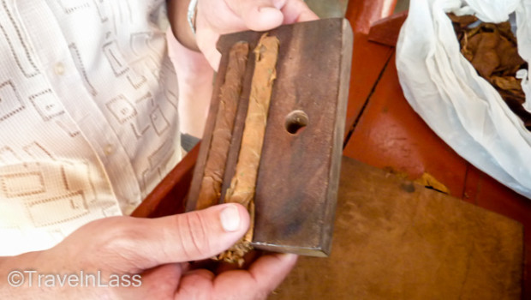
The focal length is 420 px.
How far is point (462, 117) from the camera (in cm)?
33.6
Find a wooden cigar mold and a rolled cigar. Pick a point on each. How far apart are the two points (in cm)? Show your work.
Wooden cigar mold: pixel (290, 135), depth ≈ 24.7 cm
Rolled cigar: pixel (252, 140), depth ≈ 25.1 cm
Gap in the image plane ≈ 2.3 cm
Depth gap = 25.1 - 24.7 = 0.4 cm
Straight-line distance = √(gap in the image plane² + depth gap²) = √(2.3² + 0.4²) = 2.3 cm
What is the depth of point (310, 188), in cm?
22.9
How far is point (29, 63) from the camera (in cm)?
26.3
